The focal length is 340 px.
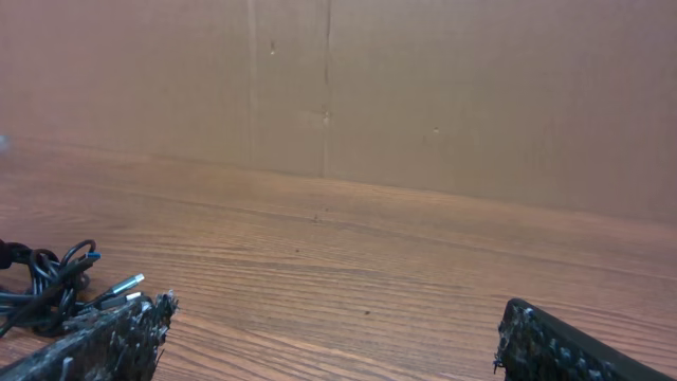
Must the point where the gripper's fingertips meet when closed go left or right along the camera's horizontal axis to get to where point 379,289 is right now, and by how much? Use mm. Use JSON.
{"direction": "right", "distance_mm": 49}

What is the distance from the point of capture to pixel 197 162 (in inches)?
27.89

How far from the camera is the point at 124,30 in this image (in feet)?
2.127

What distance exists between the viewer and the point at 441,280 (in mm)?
395

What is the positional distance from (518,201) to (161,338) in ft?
2.006

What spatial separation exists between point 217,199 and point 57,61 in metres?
0.500

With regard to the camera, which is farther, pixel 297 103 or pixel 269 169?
pixel 269 169

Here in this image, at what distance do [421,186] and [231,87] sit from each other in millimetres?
396

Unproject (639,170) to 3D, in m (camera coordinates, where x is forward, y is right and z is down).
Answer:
(0.524, 0.469, -0.028)

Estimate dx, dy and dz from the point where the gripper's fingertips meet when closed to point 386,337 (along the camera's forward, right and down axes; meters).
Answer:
(0.226, 0.048, 0.104)

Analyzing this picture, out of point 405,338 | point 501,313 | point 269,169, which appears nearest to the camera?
point 405,338

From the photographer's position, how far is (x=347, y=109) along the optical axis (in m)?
0.602

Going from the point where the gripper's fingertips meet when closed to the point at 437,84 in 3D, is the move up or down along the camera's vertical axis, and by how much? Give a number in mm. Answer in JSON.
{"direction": "up", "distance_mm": 204}

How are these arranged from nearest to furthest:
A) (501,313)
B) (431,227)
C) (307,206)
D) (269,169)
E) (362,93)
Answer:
(501,313) → (431,227) → (307,206) → (362,93) → (269,169)

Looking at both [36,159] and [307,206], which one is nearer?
[307,206]

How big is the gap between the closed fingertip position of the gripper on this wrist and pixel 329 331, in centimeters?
25.0

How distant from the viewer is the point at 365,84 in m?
0.579

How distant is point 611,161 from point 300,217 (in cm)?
48.9

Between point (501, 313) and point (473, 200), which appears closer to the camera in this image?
point (501, 313)

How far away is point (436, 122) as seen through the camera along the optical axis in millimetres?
573

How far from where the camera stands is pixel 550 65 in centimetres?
50.5

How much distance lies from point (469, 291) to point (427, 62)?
355 mm

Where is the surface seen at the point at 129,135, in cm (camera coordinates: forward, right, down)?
(73.2, -44.2, -11.3)

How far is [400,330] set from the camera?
328mm

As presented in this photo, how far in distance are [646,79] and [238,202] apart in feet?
2.054

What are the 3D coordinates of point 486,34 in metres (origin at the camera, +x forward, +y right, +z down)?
(0.511, 0.226, -0.231)

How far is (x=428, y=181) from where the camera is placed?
61.1 centimetres
